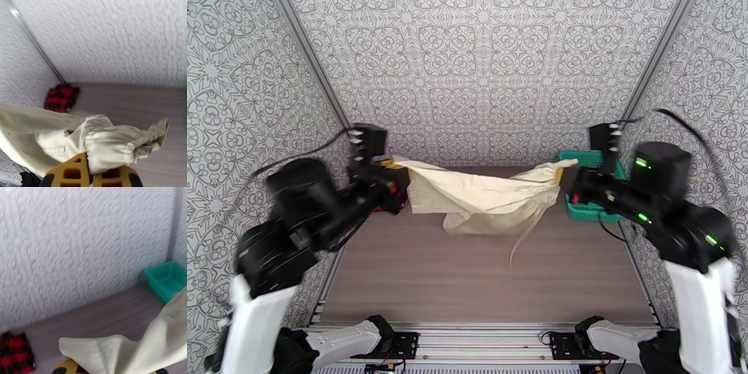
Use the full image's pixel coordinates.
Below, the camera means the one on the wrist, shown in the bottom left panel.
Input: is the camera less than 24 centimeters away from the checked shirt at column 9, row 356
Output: Nope
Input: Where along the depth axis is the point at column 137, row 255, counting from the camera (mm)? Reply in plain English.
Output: The camera is separated from the point at column 137, row 255 by 861 millimeters.
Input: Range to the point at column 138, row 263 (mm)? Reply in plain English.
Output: Measured from the camera, the point at column 138, row 263 is 897 millimeters away.
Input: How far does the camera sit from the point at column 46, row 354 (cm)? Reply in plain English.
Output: In camera coordinates, the point at column 46, row 354 has a depth of 62.0 centimeters.
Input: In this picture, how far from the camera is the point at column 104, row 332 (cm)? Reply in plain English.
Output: The point at column 104, row 332 is at a depth of 71.6 centimeters.
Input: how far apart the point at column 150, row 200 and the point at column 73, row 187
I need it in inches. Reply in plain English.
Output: The real-world distance between the point at column 150, row 200 and the point at column 73, row 187 is approximately 16.5 inches.
